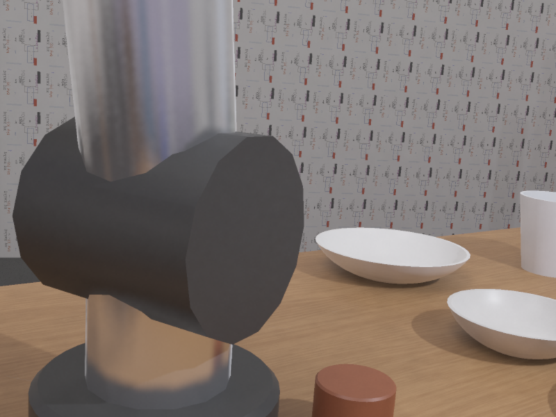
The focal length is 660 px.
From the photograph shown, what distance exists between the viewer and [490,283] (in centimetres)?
66.7

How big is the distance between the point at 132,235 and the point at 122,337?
0.180ft

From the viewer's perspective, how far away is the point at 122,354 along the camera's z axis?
29.7 centimetres

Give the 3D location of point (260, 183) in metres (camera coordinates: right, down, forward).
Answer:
(-0.008, -0.011, 0.292)

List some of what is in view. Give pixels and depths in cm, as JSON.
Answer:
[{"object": "bowl", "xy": [392, 253], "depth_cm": 72.7}]

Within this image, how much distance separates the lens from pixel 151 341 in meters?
0.294

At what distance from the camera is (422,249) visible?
2.367ft

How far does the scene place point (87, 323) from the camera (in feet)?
1.037

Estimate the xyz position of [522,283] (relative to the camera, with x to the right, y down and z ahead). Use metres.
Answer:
(0.251, 0.077, 0.678)

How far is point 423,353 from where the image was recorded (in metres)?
0.477

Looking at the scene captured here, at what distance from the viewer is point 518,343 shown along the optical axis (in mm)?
455

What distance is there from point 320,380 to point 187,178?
0.145 meters

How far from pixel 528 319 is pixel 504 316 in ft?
0.062

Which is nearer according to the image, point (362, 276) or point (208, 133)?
point (208, 133)

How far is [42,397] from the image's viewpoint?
303 mm

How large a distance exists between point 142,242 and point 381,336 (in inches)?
11.26

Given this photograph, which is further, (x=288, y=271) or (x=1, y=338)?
(x=1, y=338)

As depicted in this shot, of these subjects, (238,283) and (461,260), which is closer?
(238,283)
